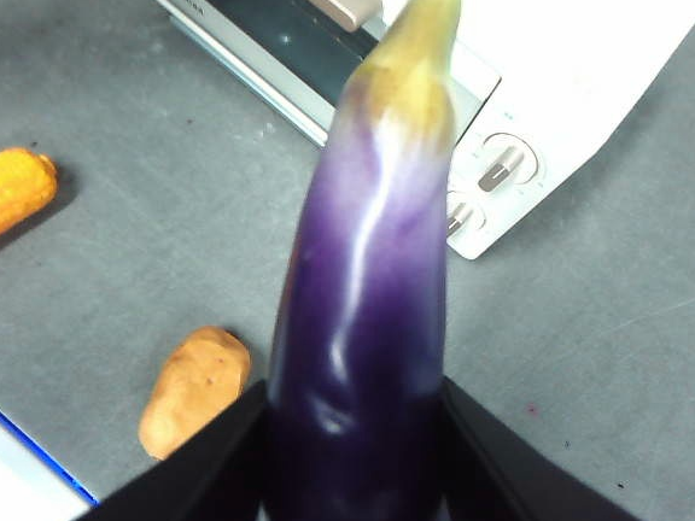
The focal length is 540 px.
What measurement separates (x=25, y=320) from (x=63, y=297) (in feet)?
0.094

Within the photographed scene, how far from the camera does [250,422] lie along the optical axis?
0.098 m

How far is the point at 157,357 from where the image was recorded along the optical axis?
1.318 feet

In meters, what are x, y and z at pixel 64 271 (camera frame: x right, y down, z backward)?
(-0.211, 0.009, -0.410)

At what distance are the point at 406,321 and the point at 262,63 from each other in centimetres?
40.7

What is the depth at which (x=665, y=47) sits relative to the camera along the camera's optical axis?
0.868 feet

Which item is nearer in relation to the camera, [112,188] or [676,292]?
[112,188]

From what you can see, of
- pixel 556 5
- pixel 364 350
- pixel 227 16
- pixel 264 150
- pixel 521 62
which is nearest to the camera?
pixel 364 350

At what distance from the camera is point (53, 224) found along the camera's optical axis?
1.379 ft

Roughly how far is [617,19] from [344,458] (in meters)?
0.262

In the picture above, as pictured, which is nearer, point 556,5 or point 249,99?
point 556,5

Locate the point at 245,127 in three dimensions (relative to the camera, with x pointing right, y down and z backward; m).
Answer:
(-0.090, -0.118, -0.483)

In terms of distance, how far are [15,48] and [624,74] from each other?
47.0 centimetres

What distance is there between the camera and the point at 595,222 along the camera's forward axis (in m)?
0.520

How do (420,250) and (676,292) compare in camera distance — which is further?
(676,292)

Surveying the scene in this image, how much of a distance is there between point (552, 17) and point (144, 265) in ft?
1.065

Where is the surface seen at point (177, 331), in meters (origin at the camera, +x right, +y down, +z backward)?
(-0.128, 0.053, -0.411)

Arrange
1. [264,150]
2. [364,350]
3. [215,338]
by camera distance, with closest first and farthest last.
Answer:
[364,350]
[215,338]
[264,150]

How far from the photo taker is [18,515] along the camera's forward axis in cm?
35.1

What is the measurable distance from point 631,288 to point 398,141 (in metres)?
0.487

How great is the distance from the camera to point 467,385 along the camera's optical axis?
441 millimetres

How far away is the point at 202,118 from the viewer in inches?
18.80

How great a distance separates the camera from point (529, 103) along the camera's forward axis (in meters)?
0.297
